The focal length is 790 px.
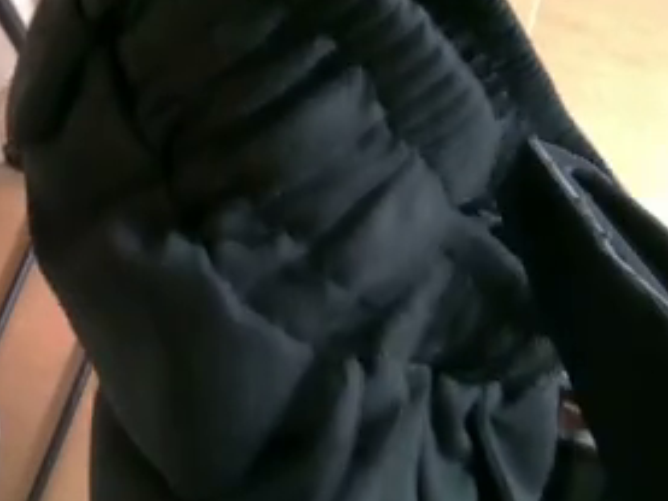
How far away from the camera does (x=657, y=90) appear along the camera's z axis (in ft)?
4.639

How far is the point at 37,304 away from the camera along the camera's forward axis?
122.8cm

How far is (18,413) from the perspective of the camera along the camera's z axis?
1.189 metres

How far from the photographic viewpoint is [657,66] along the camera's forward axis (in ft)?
4.670

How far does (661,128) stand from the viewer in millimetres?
1398

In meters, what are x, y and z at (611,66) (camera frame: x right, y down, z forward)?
(0.452, -0.311, 1.418)

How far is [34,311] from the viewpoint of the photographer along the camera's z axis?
4.028ft

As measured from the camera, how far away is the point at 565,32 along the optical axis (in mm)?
1427

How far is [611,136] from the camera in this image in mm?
1382

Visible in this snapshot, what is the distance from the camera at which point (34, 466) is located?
1.173 meters

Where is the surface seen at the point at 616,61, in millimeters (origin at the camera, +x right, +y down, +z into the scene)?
(460, -320, 1421)
